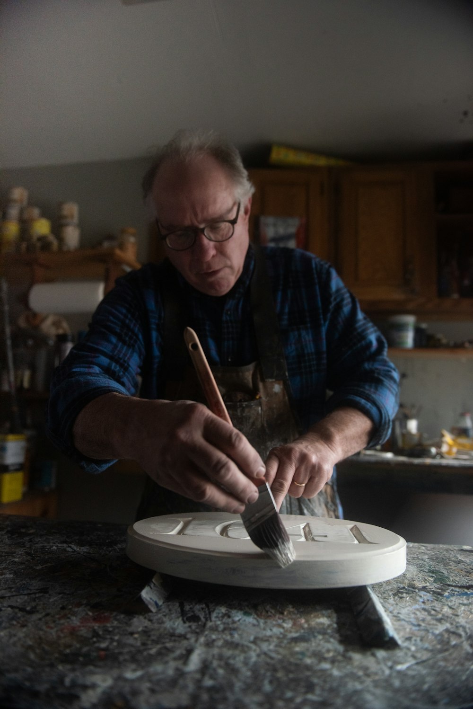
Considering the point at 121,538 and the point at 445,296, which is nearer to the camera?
the point at 121,538

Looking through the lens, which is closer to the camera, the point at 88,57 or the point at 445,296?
the point at 88,57

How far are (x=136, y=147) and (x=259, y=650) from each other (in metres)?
3.11

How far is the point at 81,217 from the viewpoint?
3.24 m

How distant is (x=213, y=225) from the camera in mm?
1238

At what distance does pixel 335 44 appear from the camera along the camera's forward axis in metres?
2.20

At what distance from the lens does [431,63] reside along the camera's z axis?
91.8 inches

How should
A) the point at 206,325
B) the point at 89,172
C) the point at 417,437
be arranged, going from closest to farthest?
the point at 206,325
the point at 417,437
the point at 89,172

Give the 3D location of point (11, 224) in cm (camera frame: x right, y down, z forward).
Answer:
(-129, -74, 284)

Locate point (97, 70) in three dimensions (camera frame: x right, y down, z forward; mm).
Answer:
(-659, -1349, 2363)

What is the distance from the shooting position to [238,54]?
2291 mm

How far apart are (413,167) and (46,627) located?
305 centimetres

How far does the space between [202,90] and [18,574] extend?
2.49 m

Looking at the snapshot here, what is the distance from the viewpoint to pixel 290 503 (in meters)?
1.14

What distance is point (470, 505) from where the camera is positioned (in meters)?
2.23

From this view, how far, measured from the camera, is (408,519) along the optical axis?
230 cm

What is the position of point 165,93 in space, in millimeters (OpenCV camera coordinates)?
(-366, -1350, 2576)

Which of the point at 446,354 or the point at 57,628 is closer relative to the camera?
the point at 57,628

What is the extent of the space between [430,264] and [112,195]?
2.02 meters

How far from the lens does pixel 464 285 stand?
2955 mm

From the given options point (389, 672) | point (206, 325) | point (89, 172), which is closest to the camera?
point (389, 672)

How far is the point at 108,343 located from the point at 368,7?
1783 millimetres

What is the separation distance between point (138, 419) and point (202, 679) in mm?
395
